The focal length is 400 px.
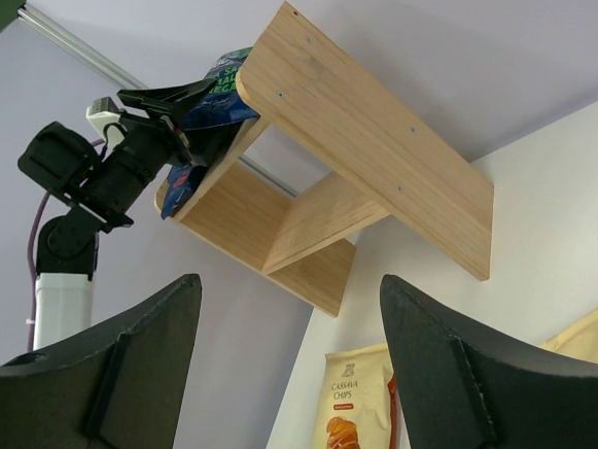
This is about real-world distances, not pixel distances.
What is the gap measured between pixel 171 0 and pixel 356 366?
754mm

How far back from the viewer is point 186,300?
0.428ft

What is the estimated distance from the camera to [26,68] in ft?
2.865

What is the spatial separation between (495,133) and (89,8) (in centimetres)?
86.5

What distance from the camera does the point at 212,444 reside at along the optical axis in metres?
0.854

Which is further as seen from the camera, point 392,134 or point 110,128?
point 392,134

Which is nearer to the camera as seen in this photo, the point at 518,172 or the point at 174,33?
the point at 518,172

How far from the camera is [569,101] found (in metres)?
0.678

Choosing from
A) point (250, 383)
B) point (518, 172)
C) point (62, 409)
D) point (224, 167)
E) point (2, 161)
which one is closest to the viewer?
point (62, 409)

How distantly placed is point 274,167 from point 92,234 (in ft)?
2.036

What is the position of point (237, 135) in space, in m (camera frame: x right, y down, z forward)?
(-0.087, -0.125, 0.569)

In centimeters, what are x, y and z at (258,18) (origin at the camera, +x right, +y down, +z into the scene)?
(-7.3, -37.6, 73.7)

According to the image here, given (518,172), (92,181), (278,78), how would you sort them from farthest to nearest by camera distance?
(518,172)
(278,78)
(92,181)

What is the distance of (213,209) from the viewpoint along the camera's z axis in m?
0.833

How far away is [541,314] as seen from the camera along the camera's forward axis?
1.721ft

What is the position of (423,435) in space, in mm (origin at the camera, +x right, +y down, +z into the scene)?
(32, 54, 103)

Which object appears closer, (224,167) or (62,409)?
(62,409)

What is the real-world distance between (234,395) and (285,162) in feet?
1.864

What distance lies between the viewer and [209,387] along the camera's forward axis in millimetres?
884

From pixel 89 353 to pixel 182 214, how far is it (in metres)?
0.705

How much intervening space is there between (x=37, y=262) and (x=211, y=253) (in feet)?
1.765

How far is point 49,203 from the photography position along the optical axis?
82.6 centimetres

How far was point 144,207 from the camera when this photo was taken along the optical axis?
923mm
